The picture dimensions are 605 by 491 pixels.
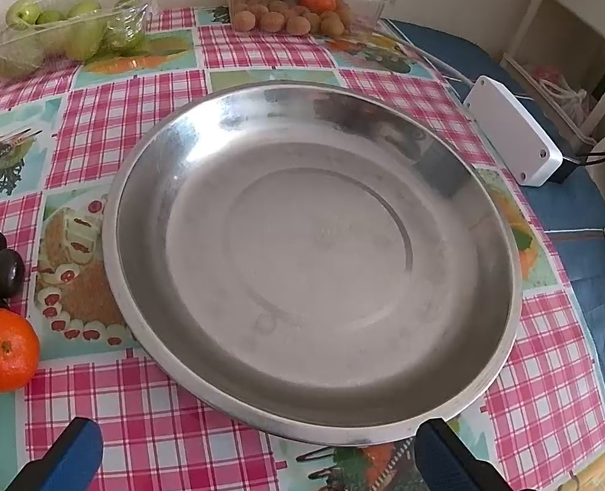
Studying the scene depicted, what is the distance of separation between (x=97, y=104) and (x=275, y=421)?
10.98 inches

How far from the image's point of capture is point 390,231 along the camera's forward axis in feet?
0.761

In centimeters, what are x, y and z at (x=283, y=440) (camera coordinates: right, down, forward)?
(-0.7, 8.8, 15.0)

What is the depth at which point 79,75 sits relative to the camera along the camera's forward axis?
0.921ft

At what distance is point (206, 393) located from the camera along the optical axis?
127 mm

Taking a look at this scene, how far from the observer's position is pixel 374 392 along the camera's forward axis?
0.168m

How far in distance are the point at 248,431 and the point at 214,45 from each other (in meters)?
0.348

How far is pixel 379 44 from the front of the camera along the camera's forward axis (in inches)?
15.85

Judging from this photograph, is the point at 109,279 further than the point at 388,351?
No

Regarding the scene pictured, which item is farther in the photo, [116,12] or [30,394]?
[116,12]

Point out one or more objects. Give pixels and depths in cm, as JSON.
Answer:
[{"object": "orange", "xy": [2, 350], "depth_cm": 11.7}, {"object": "large empty steel bowl", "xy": [469, 191], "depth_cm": 23.3}, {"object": "white box", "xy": [514, 128], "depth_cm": 29.6}]

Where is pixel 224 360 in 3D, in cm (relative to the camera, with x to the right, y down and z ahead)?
(-3.6, 5.3, 16.3)

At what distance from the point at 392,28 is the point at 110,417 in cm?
55.3

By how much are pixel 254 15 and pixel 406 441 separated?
16.71 inches

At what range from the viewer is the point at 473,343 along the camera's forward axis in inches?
7.06

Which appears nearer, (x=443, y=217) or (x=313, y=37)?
(x=443, y=217)

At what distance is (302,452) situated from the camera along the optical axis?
149 mm

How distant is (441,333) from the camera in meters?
0.194
